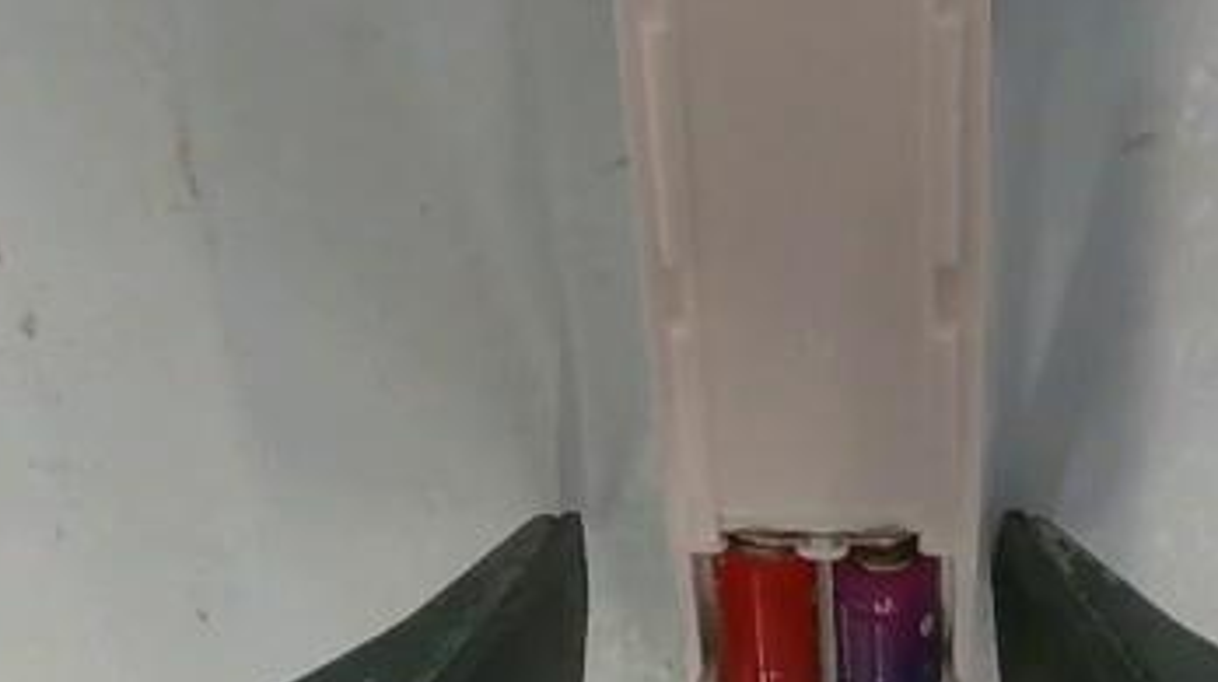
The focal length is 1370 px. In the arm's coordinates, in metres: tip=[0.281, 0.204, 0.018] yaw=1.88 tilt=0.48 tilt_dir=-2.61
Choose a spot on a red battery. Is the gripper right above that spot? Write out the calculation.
Red battery: at (764, 585)
Spot straight below the gripper: (788, 547)
Error right in the picture ≈ 0.000 m
Error up in the picture ≈ 0.006 m (as if seen from straight overhead; perspective puts the point's pixel below the landing spot)
Picture right, in the arm's axes = (cos(yaw), sin(yaw)) = (cos(1.88), sin(1.88)) = (-0.304, 0.953)
Picture up, in the arm's axes = (-sin(yaw), cos(yaw)) = (-0.953, -0.304)
Move = error right × picture right + error up × picture up = 0.000 × (-0.304, 0.953) + 0.006 × (-0.953, -0.304) = (-0.006, -0.002) m
New position = tip + move = (0.281, 0.204) + (-0.006, -0.002) = (0.275, 0.202) m
Length of the move = √((-0.006)² + (-0.002)²) = 0.006 m
Lined up (within 0.02 m)? 0.006 < 0.02, so yes
